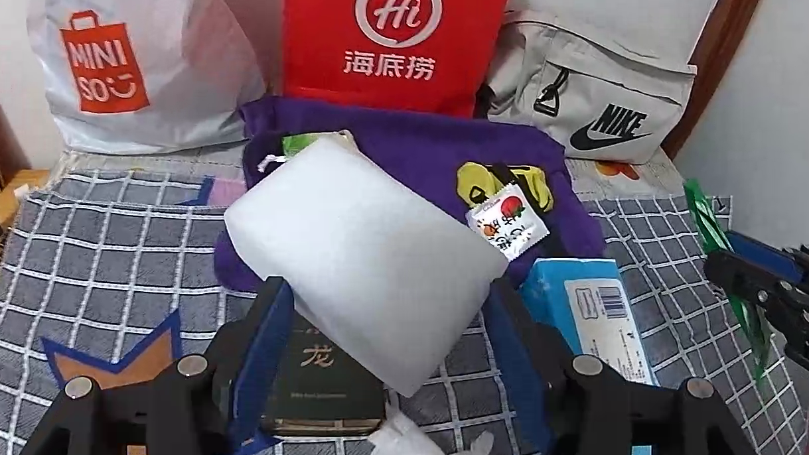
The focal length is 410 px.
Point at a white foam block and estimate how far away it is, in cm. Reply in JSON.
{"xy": [387, 273], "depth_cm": 11.2}
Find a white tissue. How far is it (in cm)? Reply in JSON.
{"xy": [406, 450], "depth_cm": 22.2}
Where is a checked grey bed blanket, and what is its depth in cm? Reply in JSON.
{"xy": [103, 259], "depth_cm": 29.4}
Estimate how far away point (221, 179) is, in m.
0.385
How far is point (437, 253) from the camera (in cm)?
12.0
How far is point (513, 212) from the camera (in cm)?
37.2
